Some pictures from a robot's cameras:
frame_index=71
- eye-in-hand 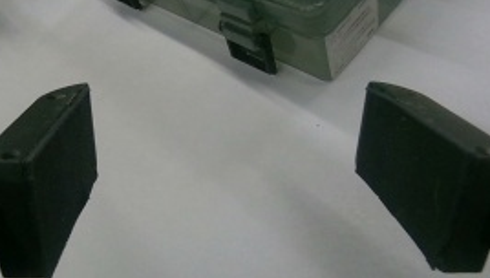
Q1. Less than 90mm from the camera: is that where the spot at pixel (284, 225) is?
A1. no

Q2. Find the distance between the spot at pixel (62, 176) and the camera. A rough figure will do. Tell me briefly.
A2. The camera is 79mm from the spot at pixel (62, 176).

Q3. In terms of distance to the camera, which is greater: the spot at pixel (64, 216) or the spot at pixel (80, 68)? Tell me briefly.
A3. The spot at pixel (80, 68) is further away.

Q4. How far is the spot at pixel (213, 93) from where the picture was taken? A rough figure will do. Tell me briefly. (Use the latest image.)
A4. Around 199mm.

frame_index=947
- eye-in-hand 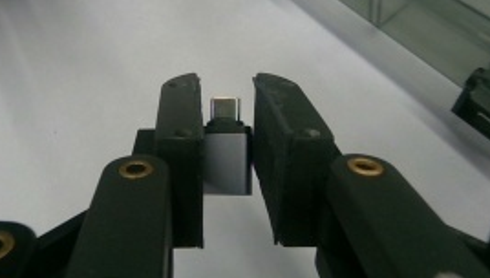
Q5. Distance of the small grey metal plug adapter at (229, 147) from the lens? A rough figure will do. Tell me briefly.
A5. 96mm, roughly.

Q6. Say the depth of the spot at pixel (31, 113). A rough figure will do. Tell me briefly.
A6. Its depth is about 197mm.

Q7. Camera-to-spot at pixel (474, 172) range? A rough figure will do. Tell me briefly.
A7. I'd estimate 141mm.

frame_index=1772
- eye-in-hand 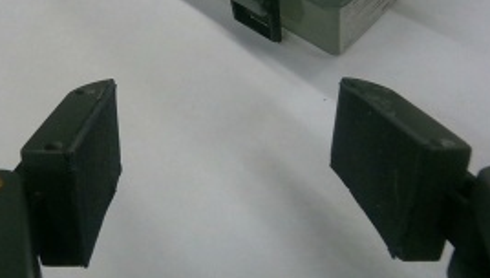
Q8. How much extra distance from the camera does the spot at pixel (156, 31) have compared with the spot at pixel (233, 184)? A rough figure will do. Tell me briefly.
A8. It's 46mm deeper.

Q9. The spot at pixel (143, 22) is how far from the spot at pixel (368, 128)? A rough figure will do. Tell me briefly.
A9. It comes to 153mm.

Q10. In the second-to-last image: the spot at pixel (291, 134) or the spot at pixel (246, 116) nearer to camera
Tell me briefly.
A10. The spot at pixel (291, 134) sits closer.

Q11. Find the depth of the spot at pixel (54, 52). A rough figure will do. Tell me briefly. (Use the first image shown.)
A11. Roughly 263mm.

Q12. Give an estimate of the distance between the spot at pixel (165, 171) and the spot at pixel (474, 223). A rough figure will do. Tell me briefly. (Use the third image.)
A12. They're about 116mm apart.

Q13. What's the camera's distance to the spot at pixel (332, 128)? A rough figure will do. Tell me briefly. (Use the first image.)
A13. About 170mm.

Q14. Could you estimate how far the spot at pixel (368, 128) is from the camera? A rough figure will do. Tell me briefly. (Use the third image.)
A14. 93mm, roughly.

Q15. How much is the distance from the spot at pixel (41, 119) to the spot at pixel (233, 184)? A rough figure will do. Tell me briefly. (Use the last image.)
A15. ~109mm

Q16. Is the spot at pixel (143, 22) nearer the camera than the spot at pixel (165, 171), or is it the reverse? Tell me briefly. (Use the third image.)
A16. I'd say the spot at pixel (165, 171).

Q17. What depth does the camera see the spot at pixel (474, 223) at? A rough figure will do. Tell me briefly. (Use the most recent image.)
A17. I'd estimate 75mm.

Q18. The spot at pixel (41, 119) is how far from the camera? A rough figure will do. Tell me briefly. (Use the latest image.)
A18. Close to 193mm.

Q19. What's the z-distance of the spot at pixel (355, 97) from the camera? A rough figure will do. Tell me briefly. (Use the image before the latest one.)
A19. The depth is 160mm.

